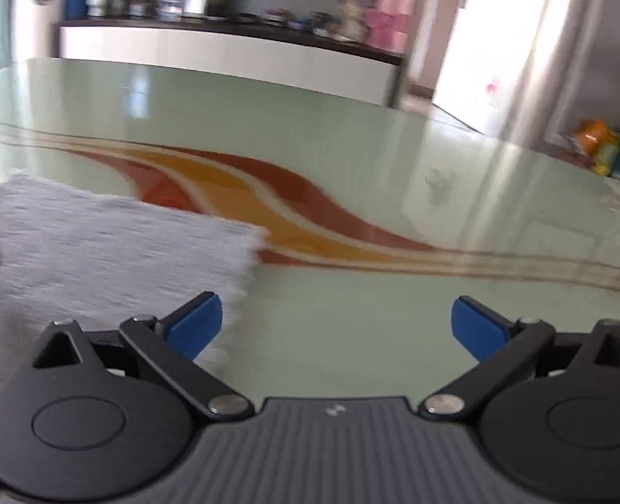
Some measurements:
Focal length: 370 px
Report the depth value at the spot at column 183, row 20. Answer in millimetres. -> Estimated at 1518 mm.
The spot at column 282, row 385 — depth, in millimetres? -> Somewhere near 158 mm.
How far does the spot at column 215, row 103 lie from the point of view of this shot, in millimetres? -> 424 mm or so.
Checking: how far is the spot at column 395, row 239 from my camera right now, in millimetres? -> 259 mm or so.
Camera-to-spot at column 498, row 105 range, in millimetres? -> I'd estimate 1950 mm.
